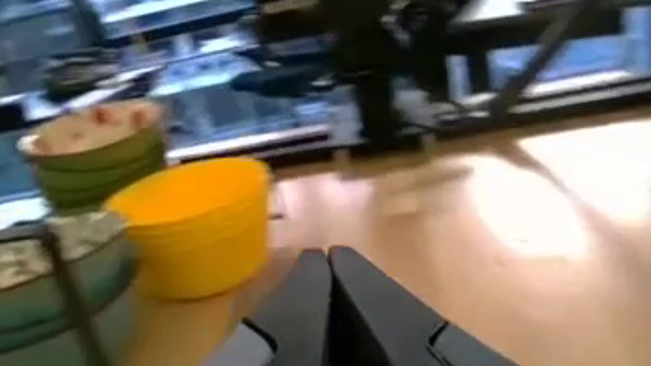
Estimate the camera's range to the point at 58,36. Relative to the camera, the point at 58,36 sits at a depth of 319.4 cm.
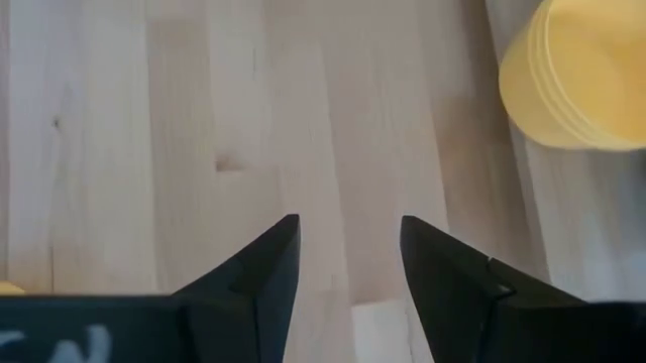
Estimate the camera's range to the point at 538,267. Relative to the camera, the point at 538,267 sits at a depth of 26.4 cm.
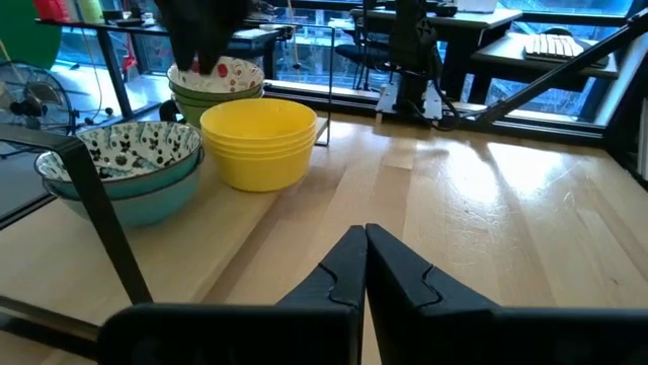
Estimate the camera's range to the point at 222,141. Relative to the camera, the point at 222,141 sits at a depth of 29.9 cm.
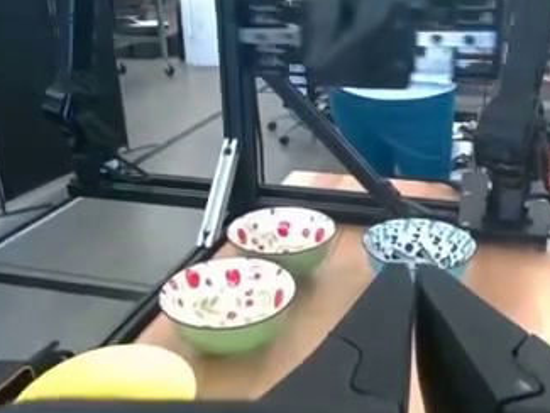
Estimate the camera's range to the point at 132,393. Relative to the camera, the point at 132,393 sits at a depth of 43.5 cm.
